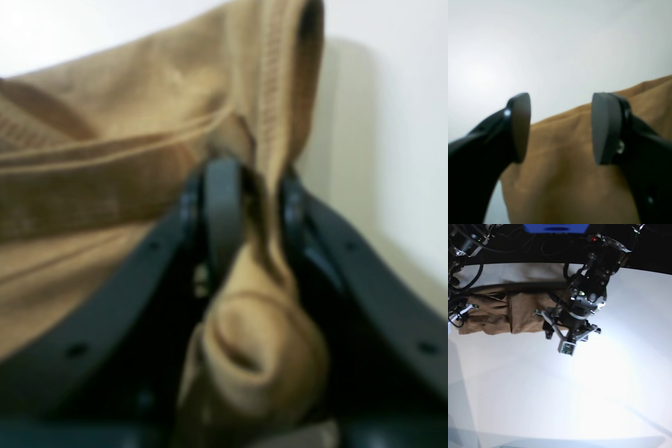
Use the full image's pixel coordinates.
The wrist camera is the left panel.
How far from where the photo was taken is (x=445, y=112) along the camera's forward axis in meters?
0.104

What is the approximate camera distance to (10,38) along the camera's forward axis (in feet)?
0.414

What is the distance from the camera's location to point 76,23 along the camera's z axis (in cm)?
12.1

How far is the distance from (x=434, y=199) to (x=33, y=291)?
0.407 ft

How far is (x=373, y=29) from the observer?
0.105m

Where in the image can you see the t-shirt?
(21, 197)

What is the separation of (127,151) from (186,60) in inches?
1.23

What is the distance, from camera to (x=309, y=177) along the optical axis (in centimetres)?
11.3

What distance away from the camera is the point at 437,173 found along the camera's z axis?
0.106 metres

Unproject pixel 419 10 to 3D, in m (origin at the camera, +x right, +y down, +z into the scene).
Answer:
(0.056, -0.061, 0.102)

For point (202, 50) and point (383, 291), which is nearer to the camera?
point (383, 291)

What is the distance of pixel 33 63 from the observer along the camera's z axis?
0.124 metres

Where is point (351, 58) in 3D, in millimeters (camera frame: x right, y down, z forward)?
(37, -48, 107)

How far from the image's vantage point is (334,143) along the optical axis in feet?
0.363

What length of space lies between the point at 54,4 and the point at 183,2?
0.138 ft

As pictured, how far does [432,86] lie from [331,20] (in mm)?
35

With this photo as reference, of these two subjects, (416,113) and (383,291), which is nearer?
(383,291)
